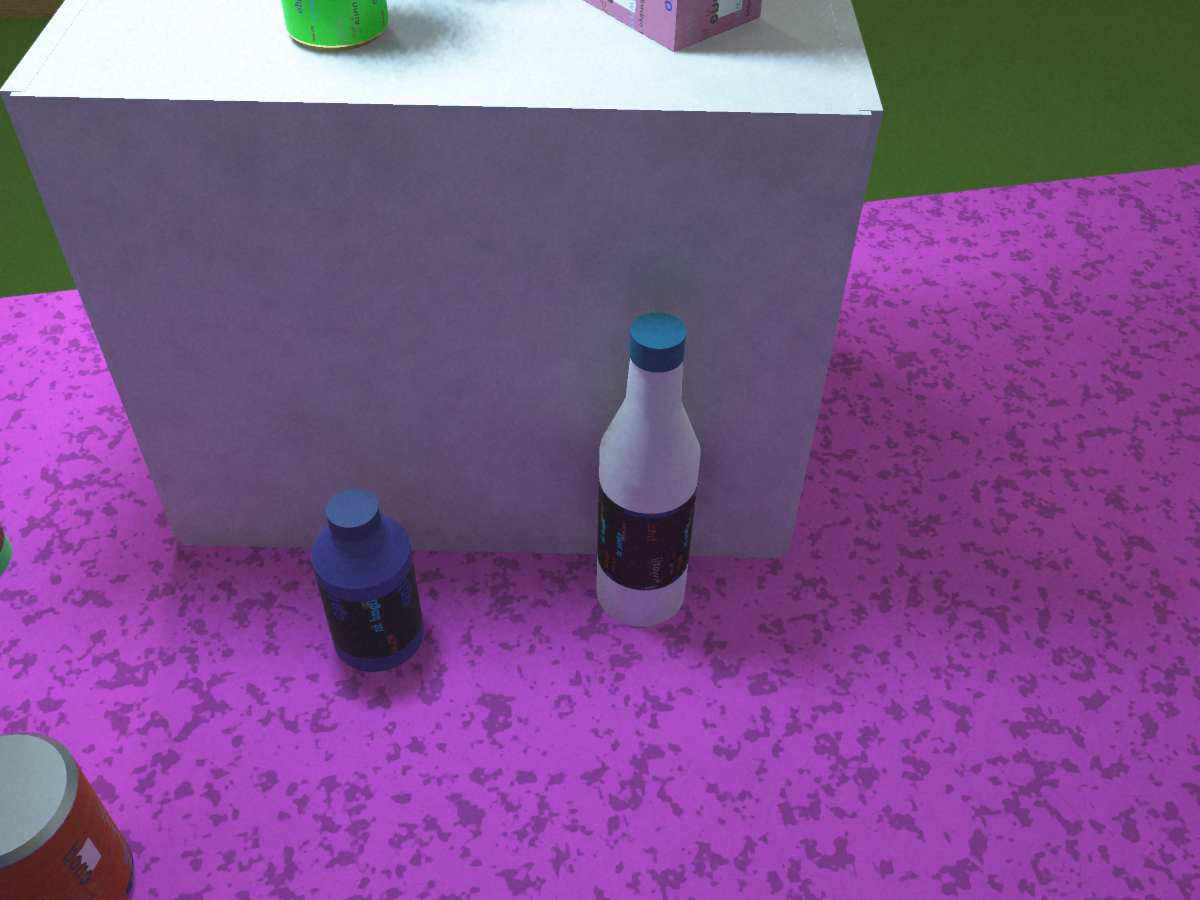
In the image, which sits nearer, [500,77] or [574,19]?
[500,77]

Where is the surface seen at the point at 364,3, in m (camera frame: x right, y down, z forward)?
(-0.118, -0.224, 0.581)

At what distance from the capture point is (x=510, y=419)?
715 mm

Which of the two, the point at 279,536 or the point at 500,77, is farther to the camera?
the point at 279,536

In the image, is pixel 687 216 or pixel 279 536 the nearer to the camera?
pixel 687 216

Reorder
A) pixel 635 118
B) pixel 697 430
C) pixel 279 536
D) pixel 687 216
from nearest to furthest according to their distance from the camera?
pixel 635 118 < pixel 687 216 < pixel 697 430 < pixel 279 536

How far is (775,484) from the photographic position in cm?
75.4

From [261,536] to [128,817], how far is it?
204 millimetres

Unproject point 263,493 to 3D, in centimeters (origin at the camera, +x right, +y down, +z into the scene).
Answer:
(-22.3, 2.9, 76.9)

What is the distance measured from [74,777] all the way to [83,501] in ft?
1.026

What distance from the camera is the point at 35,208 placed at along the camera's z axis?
8.145 ft

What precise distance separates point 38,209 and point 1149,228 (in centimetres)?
223.0

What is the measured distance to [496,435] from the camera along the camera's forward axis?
72.5 cm

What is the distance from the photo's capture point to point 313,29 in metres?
0.584

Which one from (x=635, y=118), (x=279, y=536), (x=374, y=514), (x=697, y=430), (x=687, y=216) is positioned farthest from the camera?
(x=279, y=536)

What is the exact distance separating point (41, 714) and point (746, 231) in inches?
20.31

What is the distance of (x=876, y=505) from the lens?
845 millimetres

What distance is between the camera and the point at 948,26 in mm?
3122

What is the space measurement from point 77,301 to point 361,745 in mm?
515

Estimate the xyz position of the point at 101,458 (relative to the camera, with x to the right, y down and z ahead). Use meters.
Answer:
(-0.371, 0.006, 0.865)

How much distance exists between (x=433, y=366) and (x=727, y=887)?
0.341 meters

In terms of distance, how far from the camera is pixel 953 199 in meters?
1.116

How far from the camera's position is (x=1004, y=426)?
0.903m
